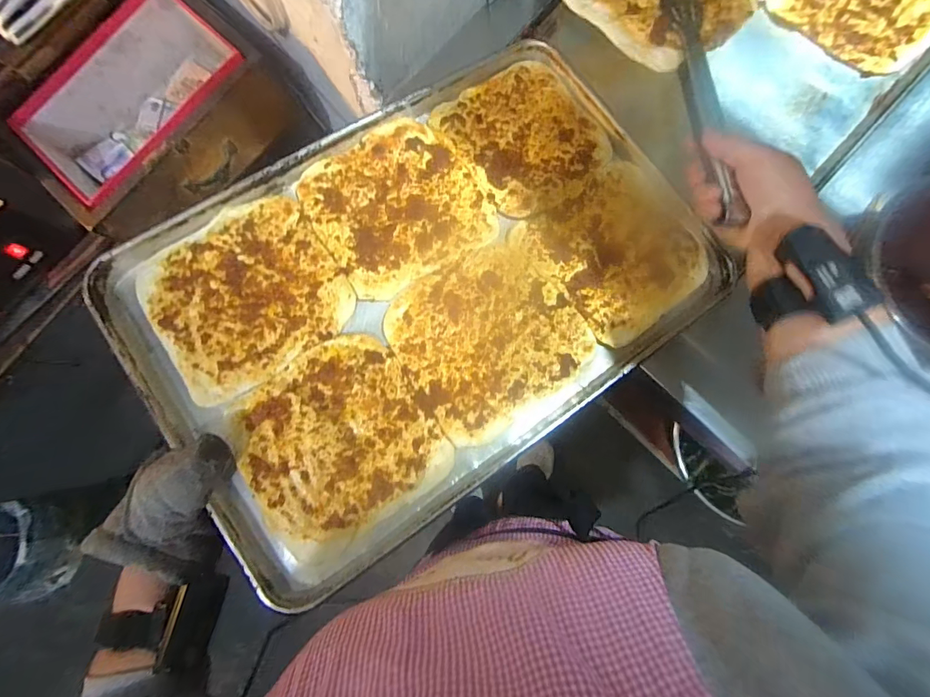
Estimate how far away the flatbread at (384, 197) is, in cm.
50.6
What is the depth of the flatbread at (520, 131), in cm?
54.1
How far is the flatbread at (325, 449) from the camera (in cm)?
43.7
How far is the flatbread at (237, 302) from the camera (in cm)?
46.6
